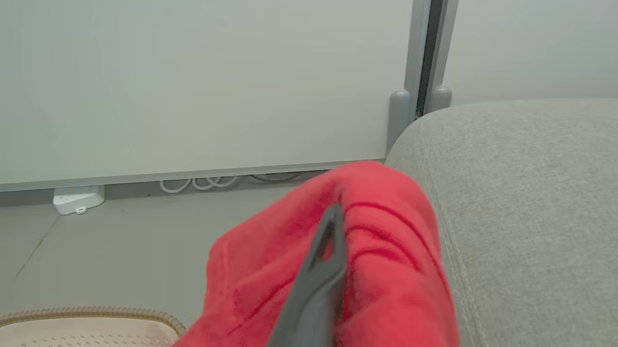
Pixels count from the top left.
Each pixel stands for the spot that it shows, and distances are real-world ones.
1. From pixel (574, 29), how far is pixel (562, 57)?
around 5.3 cm
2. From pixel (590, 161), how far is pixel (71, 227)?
around 91.2 cm
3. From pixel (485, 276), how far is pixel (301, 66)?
around 50.6 cm
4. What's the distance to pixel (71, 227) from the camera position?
around 80.2 cm
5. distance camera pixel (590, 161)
around 29.0 cm
